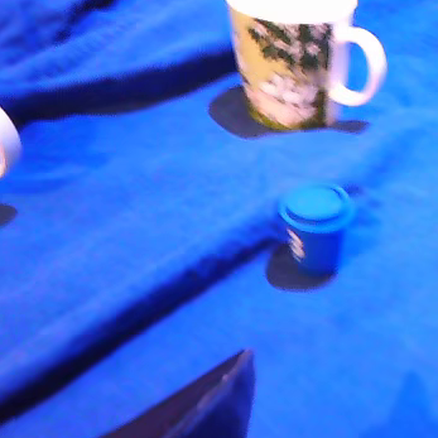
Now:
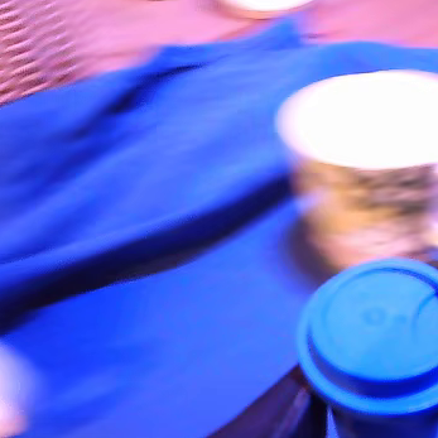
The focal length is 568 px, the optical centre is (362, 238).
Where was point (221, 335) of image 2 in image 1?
[170, 148]
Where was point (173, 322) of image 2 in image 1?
[135, 139]
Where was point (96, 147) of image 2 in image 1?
[78, 29]
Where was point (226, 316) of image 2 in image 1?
[175, 138]
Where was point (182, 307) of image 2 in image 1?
[142, 132]
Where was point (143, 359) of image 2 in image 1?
[111, 157]
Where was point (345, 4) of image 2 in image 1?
out of view
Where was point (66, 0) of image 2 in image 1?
out of view
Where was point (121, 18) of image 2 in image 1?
out of view
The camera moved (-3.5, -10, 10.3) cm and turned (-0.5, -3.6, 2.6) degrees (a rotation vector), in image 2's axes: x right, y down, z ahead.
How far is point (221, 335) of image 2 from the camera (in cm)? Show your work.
In image 1: (170, 148)
Lens distortion: small
Corrected for the turn = (170, 148) rotated by (0.5, 3.6, -2.6) degrees = (205, 153)
Shift in y = 153 - 335 = -182 px
Pixels from centre = 153 - 238 = -85 px
Depth = (focal length × move down - pixels from centre × move ahead) / shift = (568 × (-10) - (-85) × 10.3) / (-182) = (-5680 - (-875.5)) / (-182) = -4804.5 / (-182) = 26.4 cm
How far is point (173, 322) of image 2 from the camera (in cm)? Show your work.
In image 1: (135, 139)
Lens distortion: small
Corrected for the turn = (135, 139) rotated by (0.5, 3.6, -2.6) degrees = (171, 146)
Shift in y = 146 - 322 = -176 px
Pixels from centre = 146 - 238 = -92 px
Depth = (focal length × move down - pixels from centre × move ahead) / shift = (568 × (-10) - (-92) × 10.3) / (-176) = (-5680 - (-947.6)) / (-176) = -4732.4 / (-176) = 26.9 cm
